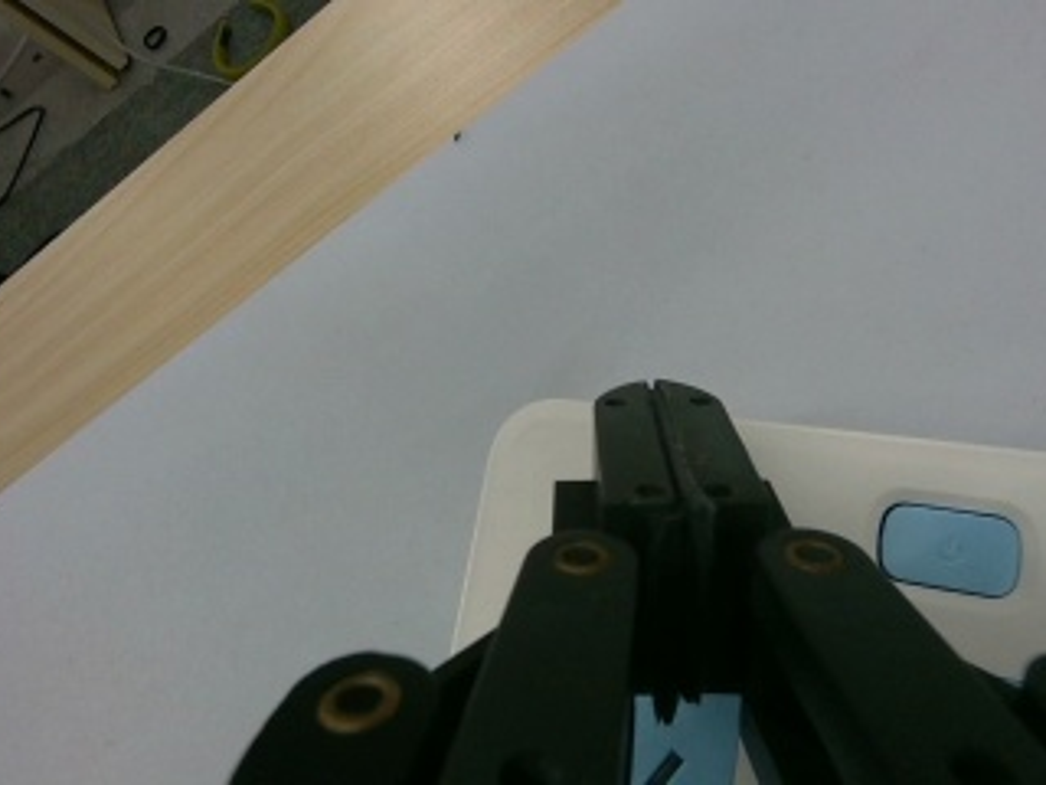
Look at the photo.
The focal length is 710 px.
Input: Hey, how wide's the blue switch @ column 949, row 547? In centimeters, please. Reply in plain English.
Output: 1.1 cm, roughly.
